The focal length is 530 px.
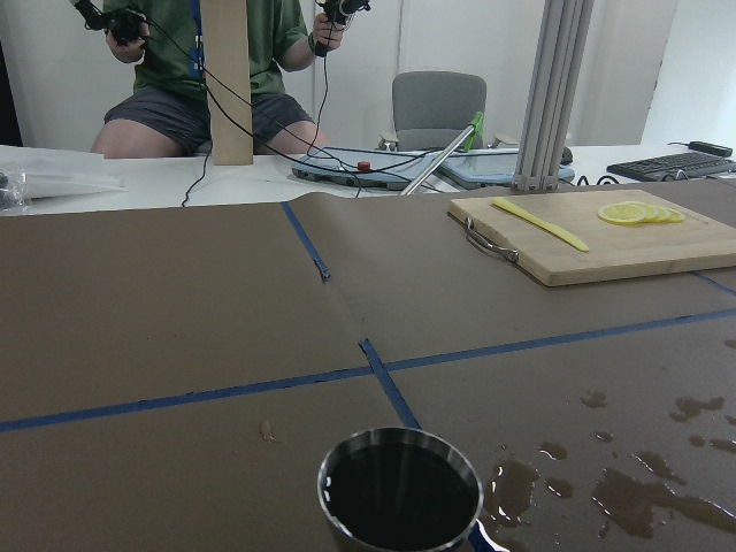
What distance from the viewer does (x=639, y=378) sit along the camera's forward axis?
407 millimetres

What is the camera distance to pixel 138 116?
4.655 ft

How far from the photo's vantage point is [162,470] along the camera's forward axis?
11.99 inches

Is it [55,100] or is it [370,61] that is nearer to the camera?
[55,100]

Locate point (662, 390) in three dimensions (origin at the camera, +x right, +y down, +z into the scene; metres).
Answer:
(0.218, 0.082, 0.395)

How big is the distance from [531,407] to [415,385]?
0.267ft

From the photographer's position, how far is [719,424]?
362 millimetres

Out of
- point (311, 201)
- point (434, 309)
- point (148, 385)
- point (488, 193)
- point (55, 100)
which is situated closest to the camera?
point (148, 385)

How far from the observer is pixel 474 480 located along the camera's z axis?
0.524 feet

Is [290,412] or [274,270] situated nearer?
[290,412]

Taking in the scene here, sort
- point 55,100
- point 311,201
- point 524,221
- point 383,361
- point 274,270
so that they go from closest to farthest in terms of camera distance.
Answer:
point 383,361, point 274,270, point 524,221, point 311,201, point 55,100

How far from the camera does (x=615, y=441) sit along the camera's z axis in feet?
1.131

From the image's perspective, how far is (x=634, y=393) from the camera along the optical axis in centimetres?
38.9

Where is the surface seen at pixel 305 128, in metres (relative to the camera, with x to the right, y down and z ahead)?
(-0.180, -0.431, 1.527)

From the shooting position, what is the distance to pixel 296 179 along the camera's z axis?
1.199 meters

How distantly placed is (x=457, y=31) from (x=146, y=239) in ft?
8.152

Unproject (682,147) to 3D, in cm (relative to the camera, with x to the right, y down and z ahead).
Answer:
(102.7, -43.0, 174.4)

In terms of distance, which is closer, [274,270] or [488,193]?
[274,270]

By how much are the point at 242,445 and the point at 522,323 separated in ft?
0.875

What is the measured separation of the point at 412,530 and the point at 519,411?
216 mm

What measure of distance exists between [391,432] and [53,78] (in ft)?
8.360

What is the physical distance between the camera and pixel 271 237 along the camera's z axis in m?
0.621

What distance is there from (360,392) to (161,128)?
1.286 meters
